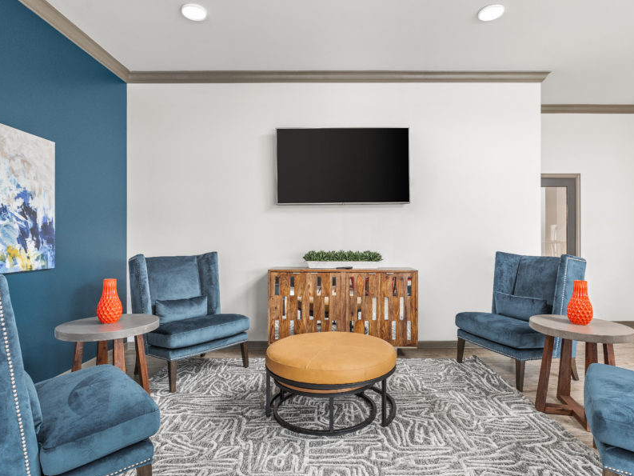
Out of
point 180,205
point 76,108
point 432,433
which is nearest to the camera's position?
point 432,433

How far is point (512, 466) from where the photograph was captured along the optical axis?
5.86 feet

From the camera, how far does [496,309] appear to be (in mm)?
3155

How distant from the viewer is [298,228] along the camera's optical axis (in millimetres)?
3880

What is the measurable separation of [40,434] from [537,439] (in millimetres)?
2326

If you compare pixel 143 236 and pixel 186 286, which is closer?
pixel 186 286

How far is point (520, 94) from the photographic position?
12.2ft

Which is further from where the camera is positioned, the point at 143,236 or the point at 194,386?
the point at 143,236

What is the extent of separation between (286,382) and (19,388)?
118 centimetres

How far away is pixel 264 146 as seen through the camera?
3.89 m

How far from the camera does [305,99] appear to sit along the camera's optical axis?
12.6ft

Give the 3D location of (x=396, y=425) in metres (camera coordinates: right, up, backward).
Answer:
(0.48, -1.12, -2.18)

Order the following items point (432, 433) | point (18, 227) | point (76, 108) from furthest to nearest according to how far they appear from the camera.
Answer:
1. point (76, 108)
2. point (18, 227)
3. point (432, 433)

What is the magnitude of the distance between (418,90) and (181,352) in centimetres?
332

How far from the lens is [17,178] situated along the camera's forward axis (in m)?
2.56

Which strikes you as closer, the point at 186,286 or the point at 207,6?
the point at 207,6

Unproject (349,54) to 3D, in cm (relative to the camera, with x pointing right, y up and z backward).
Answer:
(32, 173, -344)

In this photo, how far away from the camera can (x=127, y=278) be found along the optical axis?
3.87 meters

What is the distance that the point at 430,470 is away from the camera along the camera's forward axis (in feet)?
5.82

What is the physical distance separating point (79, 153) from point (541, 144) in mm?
5137

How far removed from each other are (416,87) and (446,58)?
1.39ft

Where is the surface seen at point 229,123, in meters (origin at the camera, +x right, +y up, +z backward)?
(-0.91, 1.20, -3.89)

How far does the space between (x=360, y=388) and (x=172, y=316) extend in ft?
5.84
